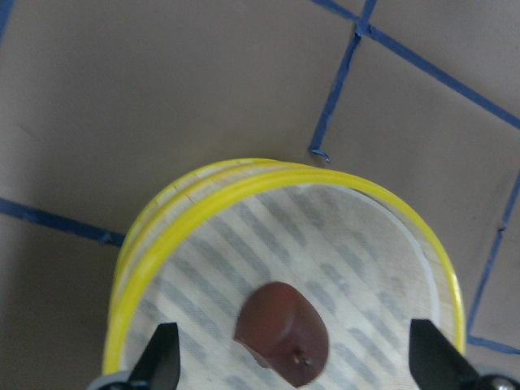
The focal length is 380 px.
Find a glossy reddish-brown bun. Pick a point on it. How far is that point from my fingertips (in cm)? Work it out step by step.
Where the fingertips would meet: at (291, 331), depth ≈ 16.0 cm
Glossy reddish-brown bun: at (280, 328), depth ≈ 21.7 cm
Forward = object depth - fingertip depth = 21.7 - 16.0 = 5.7 cm
Right of the fingertips ≈ -0.2 cm
Down from the fingertips ≈ 1.9 cm
Distance = sqrt(forward^2 + right^2 + down^2) = sqrt(5.7^2 + (-0.2)^2 + 1.9^2) = 6.0 cm
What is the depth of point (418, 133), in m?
0.37
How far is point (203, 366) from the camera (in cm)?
23.4
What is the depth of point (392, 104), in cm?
35.4
